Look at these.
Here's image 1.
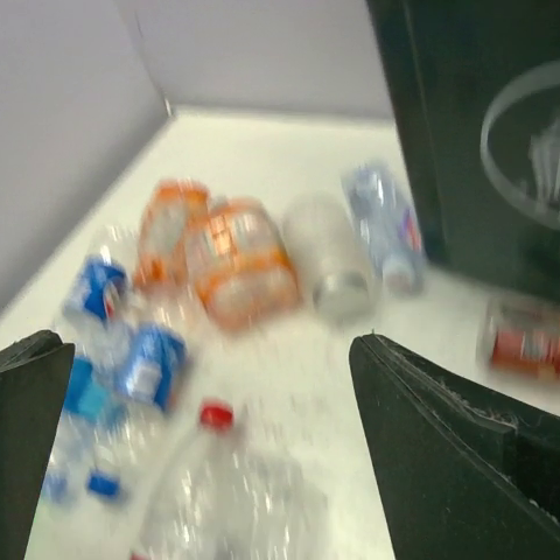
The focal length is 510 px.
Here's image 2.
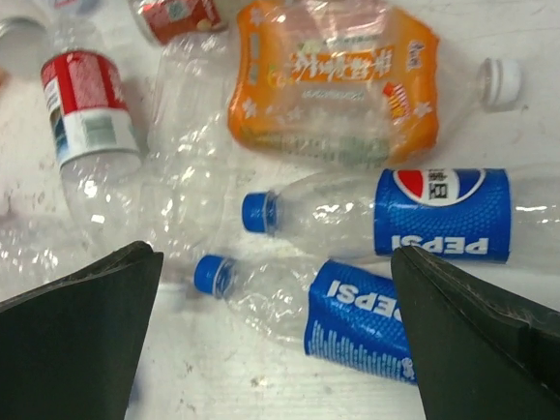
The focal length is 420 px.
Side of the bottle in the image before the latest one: right.
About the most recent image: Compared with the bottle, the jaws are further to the left in the image.
